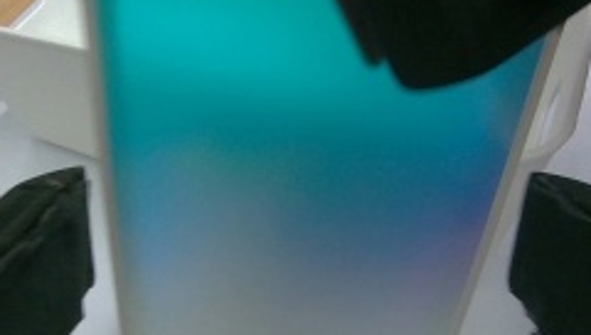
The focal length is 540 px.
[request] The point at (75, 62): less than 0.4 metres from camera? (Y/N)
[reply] Y
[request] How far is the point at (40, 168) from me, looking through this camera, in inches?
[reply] approx. 11.6 inches
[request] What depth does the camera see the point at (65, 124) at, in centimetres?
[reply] approx. 26.9 centimetres
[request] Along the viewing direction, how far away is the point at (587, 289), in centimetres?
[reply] approx. 7.4 centimetres
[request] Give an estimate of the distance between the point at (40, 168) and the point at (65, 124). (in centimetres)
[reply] approx. 4.4 centimetres
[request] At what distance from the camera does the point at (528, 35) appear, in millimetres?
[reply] approx. 71 millimetres
